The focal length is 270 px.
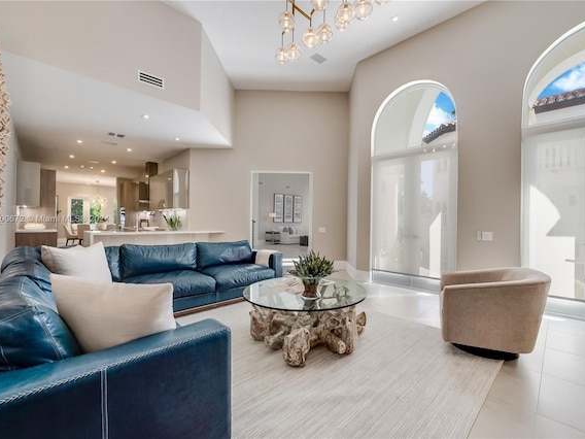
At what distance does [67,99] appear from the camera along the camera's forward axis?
153 inches

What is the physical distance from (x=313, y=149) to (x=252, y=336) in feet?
15.5

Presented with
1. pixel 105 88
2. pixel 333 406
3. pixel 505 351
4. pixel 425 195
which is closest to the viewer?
pixel 333 406

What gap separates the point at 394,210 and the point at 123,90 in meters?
4.59

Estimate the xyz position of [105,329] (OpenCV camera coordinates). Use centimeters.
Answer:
(-85, 50, 129)

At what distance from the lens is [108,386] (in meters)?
1.05

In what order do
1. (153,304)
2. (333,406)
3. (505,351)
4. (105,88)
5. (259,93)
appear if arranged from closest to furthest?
(153,304) < (333,406) < (505,351) < (105,88) < (259,93)

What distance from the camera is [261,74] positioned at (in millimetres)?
5839

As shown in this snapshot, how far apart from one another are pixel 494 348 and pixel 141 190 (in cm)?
955

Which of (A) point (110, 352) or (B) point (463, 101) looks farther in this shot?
(B) point (463, 101)

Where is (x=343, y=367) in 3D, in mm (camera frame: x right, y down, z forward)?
(433, 1230, 2223)

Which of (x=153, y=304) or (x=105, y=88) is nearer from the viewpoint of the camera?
(x=153, y=304)

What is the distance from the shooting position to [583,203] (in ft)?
9.95

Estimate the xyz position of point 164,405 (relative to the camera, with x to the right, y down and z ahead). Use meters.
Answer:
(-0.54, 0.79, 1.18)

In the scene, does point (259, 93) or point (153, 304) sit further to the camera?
point (259, 93)

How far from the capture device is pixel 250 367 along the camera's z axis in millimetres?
2262

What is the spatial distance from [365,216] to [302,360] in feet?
11.6

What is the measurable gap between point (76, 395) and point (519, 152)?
186 inches

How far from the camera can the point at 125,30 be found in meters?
3.54

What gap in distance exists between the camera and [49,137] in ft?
19.2

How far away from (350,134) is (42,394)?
20.2 ft

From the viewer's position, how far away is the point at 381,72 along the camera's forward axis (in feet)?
16.3

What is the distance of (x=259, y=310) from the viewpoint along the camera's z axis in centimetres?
275
